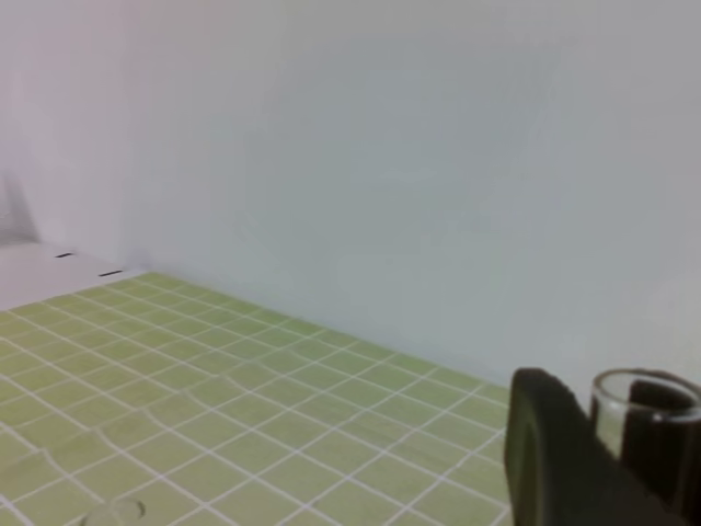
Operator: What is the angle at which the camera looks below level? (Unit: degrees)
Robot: 15
